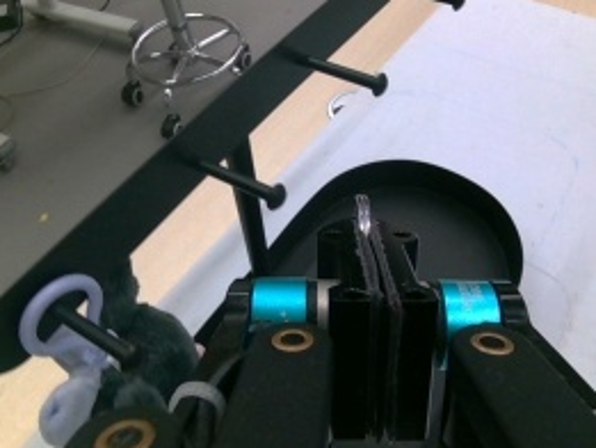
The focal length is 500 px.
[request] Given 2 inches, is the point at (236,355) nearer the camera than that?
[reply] No
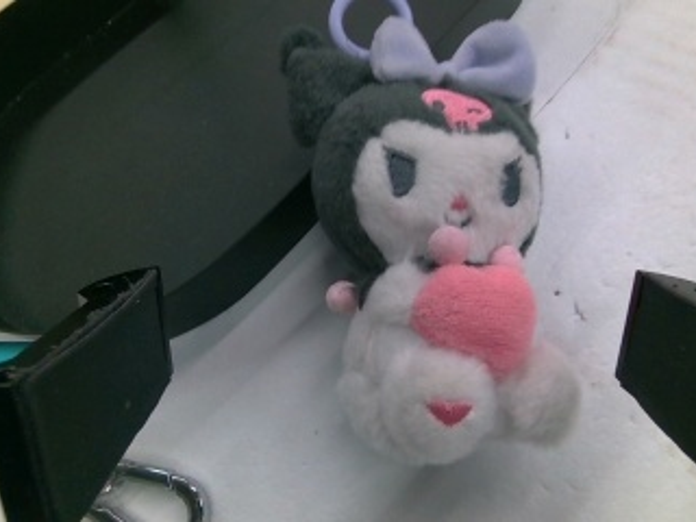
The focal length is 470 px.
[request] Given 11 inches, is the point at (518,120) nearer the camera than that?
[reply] Yes
